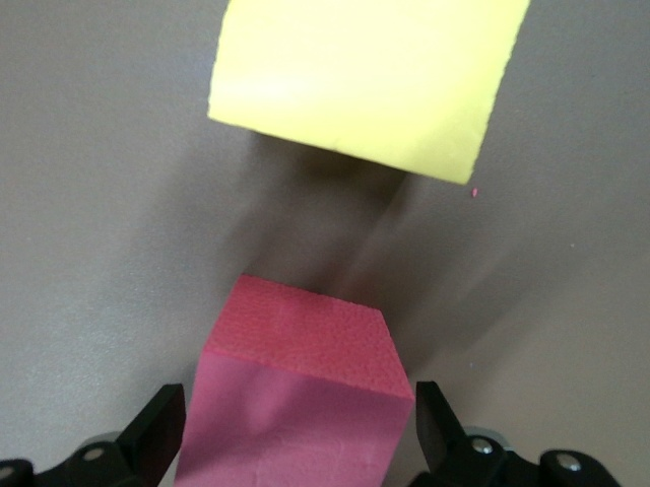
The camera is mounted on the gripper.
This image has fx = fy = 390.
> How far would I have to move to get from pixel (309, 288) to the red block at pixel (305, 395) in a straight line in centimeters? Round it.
Approximately 6 centimeters
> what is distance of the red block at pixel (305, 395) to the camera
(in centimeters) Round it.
Approximately 11 centimeters
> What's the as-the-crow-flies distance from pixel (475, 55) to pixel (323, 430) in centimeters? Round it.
Approximately 10 centimeters
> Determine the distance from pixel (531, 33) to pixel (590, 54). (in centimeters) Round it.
Approximately 2 centimeters
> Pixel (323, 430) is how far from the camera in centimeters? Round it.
Approximately 11 centimeters
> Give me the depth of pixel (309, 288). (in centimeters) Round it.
Approximately 16 centimeters
